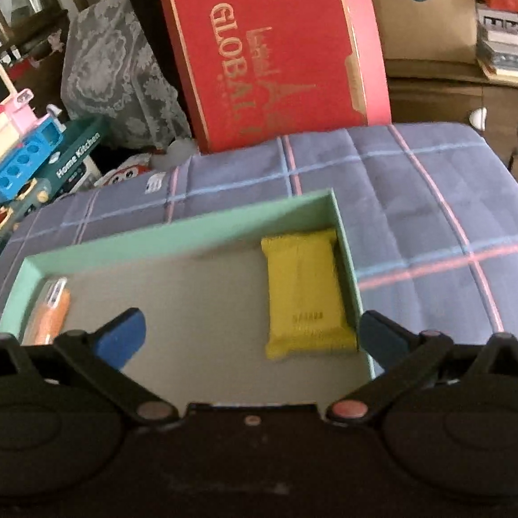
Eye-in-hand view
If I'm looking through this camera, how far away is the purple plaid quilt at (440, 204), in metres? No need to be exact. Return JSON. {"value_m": 0.30}
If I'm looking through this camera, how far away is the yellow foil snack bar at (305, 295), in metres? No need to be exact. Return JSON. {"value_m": 0.26}
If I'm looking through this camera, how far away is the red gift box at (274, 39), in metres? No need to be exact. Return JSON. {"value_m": 0.45}
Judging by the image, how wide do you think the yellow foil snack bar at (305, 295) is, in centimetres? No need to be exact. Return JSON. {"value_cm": 6}
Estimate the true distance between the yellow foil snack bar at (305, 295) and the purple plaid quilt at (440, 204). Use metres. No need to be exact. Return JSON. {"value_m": 0.18}
